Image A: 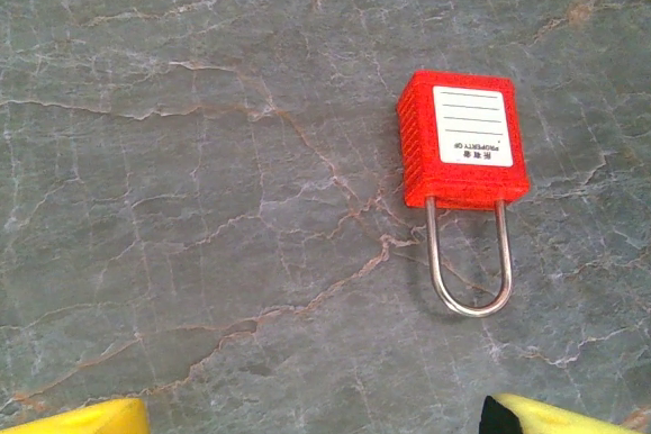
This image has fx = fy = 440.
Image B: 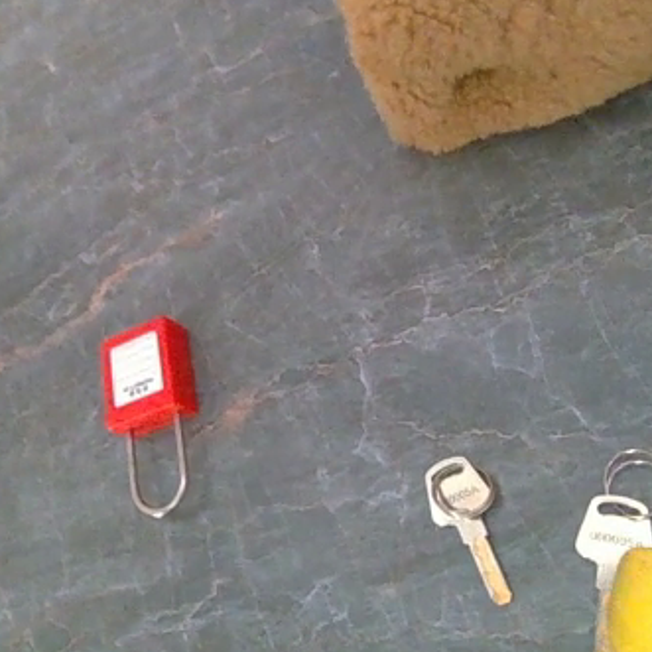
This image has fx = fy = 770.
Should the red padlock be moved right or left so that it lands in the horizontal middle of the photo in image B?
right
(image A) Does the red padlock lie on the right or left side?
right
